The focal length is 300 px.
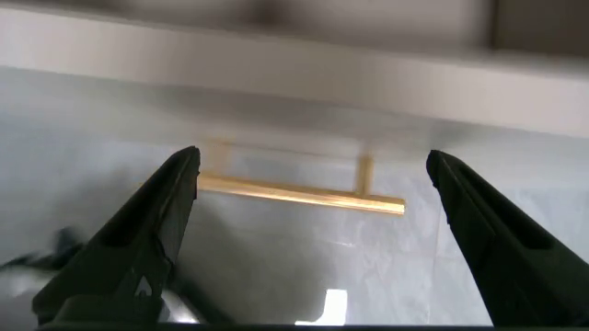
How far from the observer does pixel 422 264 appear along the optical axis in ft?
0.867

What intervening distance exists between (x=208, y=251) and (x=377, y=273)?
0.154 metres

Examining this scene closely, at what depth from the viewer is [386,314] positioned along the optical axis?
0.261 metres

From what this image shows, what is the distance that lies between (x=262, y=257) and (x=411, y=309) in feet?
0.454

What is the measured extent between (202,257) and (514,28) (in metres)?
0.325

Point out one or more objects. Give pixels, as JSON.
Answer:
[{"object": "gold handle", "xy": [304, 192]}]

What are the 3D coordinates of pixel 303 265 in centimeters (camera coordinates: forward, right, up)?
(27.5, 0.9, -9.1)

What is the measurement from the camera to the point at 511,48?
232mm

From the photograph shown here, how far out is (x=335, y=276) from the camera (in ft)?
0.891

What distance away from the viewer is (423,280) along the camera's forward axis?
0.262 meters

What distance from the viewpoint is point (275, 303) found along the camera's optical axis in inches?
10.57

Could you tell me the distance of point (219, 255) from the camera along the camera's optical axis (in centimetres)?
27.8

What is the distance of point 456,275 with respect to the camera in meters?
0.259

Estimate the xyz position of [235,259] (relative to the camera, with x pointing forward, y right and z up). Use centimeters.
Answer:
(27.7, -5.4, -8.7)
